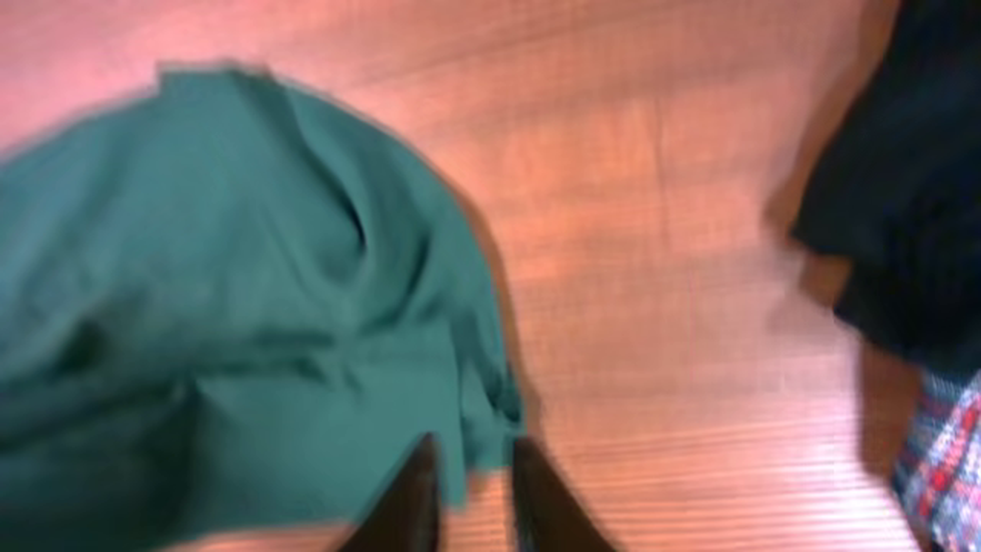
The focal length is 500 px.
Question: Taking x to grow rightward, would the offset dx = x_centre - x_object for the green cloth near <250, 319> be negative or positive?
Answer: Positive

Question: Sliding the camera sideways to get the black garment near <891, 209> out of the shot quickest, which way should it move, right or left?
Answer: Left

